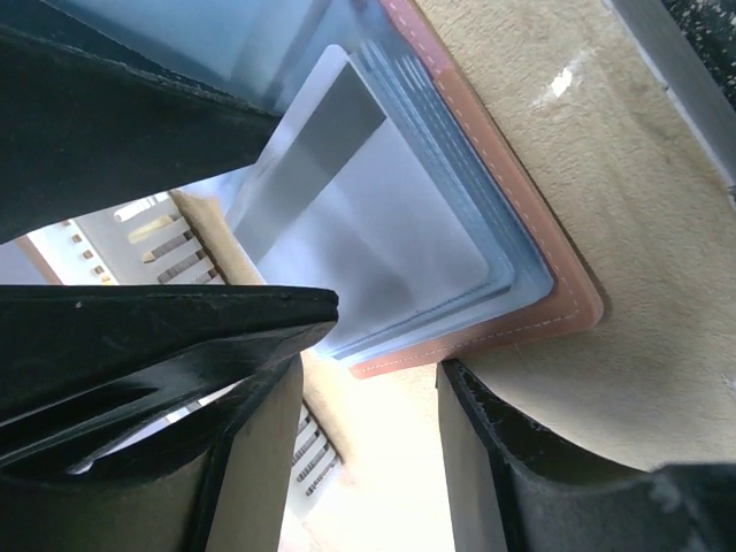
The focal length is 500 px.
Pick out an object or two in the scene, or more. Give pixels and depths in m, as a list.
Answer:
- pale credit card (358, 219): 0.117 m

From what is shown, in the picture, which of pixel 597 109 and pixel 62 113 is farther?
pixel 62 113

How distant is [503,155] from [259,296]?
5.4 centimetres

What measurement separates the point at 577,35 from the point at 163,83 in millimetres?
82

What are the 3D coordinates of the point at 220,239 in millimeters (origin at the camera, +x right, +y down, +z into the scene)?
(-62, -15, 211)

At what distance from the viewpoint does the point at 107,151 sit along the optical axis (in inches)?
4.52

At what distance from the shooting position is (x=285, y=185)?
5.07 inches

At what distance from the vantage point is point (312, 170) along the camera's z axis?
4.67 inches

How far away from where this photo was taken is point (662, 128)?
0.076 metres

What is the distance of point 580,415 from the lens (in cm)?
12.4

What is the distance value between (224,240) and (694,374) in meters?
0.172

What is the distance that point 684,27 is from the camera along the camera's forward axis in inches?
3.05

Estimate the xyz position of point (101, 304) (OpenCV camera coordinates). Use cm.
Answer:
(-3.9, 0.4, 7.5)

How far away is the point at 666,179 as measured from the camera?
0.079 m

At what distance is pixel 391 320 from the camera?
0.129 m

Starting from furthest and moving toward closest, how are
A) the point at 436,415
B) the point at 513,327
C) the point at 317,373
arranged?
the point at 317,373 → the point at 436,415 → the point at 513,327

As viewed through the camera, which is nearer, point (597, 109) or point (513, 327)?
point (597, 109)

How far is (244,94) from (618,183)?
0.096m
